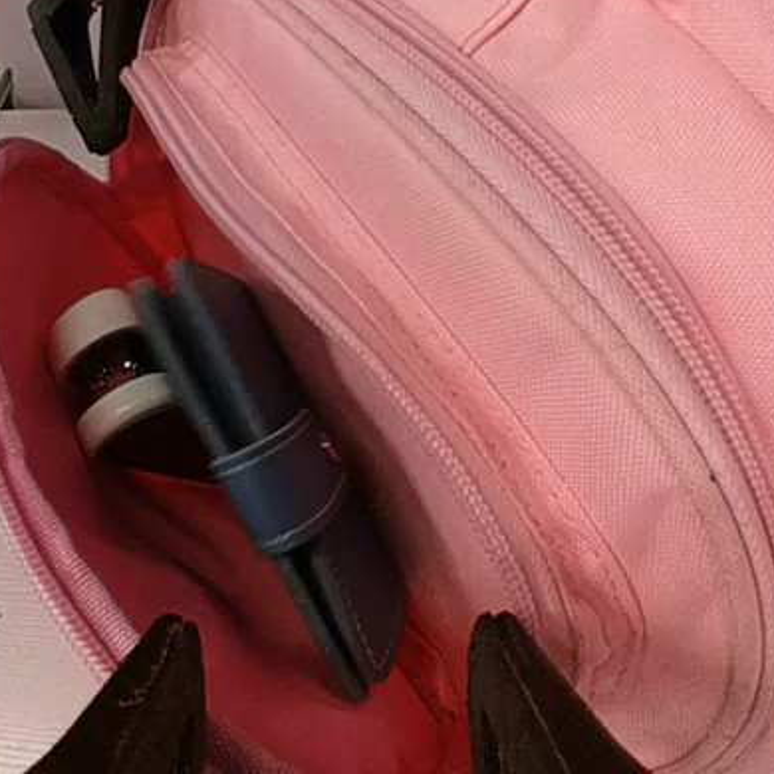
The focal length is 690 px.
L/R of the dark blue strapped case near (268, 457) w.r.t. gripper: left
the dark blue strapped case near (268, 457) distance to camera: 0.138 m
